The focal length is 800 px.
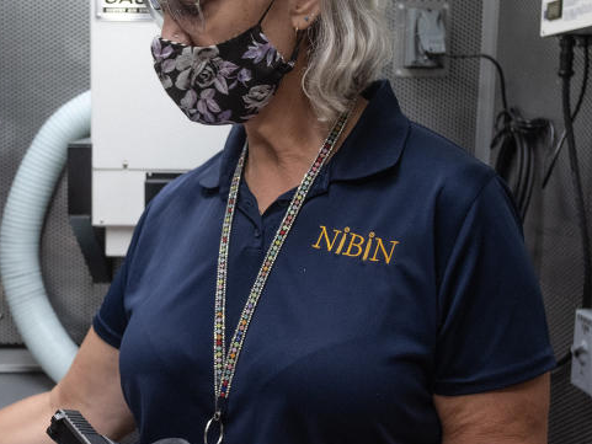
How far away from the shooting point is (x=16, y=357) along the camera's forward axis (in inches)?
82.6

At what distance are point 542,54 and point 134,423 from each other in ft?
3.99

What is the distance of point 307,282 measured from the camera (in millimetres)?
846

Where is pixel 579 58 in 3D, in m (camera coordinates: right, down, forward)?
(0.54, -0.31, 1.65)

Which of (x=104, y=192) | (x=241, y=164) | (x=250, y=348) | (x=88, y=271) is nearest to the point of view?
(x=250, y=348)

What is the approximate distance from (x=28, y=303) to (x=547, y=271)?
120 centimetres

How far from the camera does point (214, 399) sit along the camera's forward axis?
864mm

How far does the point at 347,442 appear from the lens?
825 millimetres

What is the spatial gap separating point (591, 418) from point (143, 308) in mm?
995

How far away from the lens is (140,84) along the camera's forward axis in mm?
1723

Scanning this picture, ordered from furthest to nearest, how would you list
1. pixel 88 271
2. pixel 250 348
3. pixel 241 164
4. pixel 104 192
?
1. pixel 88 271
2. pixel 104 192
3. pixel 241 164
4. pixel 250 348

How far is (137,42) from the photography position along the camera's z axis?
67.5 inches

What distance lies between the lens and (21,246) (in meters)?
1.93

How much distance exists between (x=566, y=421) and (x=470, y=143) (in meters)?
0.78

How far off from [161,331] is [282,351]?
155 mm

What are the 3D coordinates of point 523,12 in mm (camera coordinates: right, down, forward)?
(505, -470, 1919)

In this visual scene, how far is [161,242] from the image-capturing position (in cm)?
100

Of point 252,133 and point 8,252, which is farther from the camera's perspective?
point 8,252

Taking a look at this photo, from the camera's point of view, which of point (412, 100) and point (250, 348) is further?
point (412, 100)

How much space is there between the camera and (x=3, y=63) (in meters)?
2.02

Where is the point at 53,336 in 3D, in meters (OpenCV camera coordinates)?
(-0.60, 0.28, 1.93)

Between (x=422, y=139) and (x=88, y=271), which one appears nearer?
(x=422, y=139)

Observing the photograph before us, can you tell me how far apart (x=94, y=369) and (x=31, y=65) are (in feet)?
4.05
